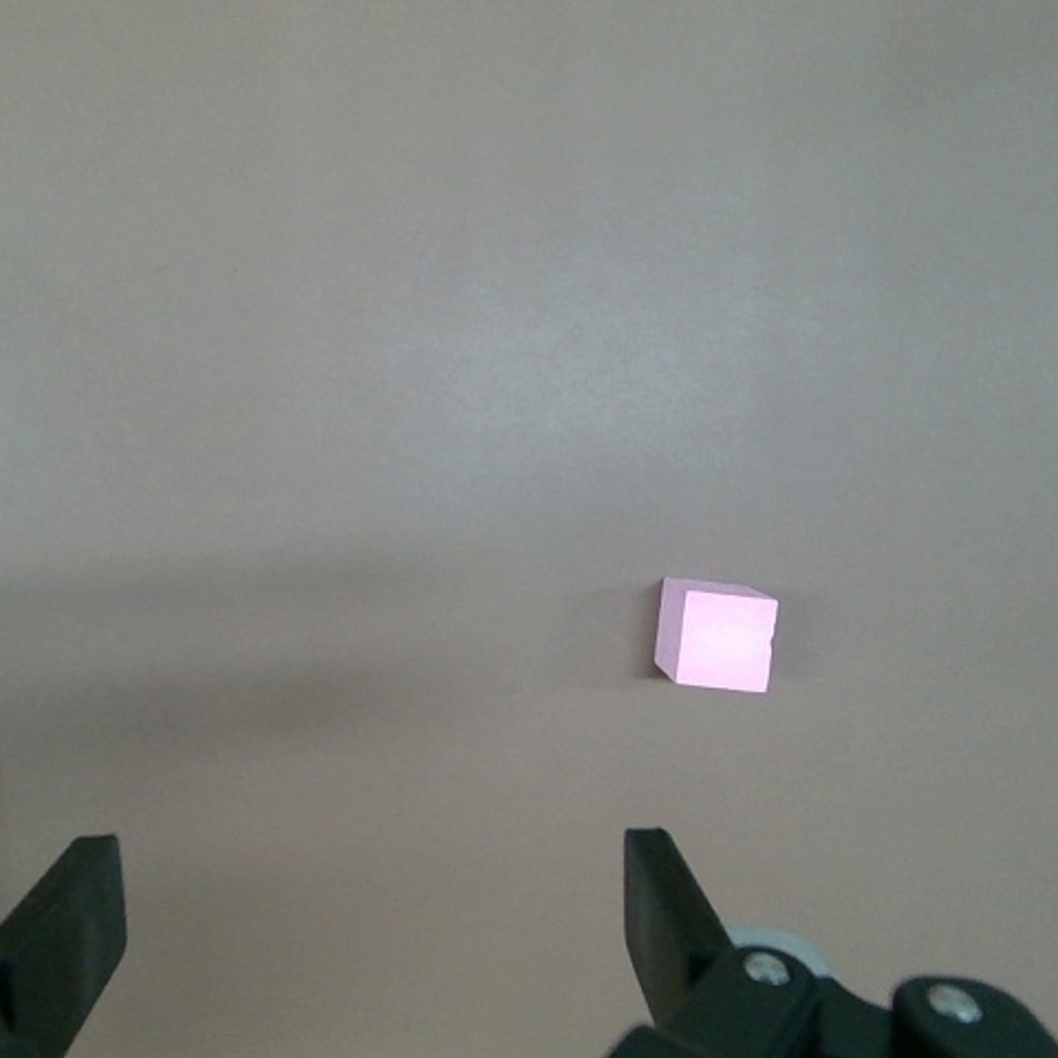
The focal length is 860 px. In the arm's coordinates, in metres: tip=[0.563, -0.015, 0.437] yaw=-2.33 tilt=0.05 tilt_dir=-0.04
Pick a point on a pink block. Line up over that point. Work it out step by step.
Pink block: pixel (715, 627)
Spot straight below the gripper: (431, 566)
Error right in the image ≈ 0.183 m
Error up in the image ≈ -0.035 m
Image right, in the arm's axes = (cos(yaw), sin(yaw)) = (cos(-2.33), sin(-2.33)) = (-0.688, -0.725)
Image up, in the arm's axes = (-sin(yaw), cos(yaw)) = (0.725, -0.688)
Move = error right × image right + error up × image up = 0.183 × (-0.688, -0.725) + (-0.035) × (0.725, -0.688) = (-0.151, -0.109) m
Target = tip + move = (0.563, -0.015) + (-0.151, -0.109) = (0.412, -0.124) m
Distance to move = √((-0.151)² + (-0.109)²) = 0.186 m
Lined up to begin with (within 0.02 m)? 0.186 ≥ 0.02, so no
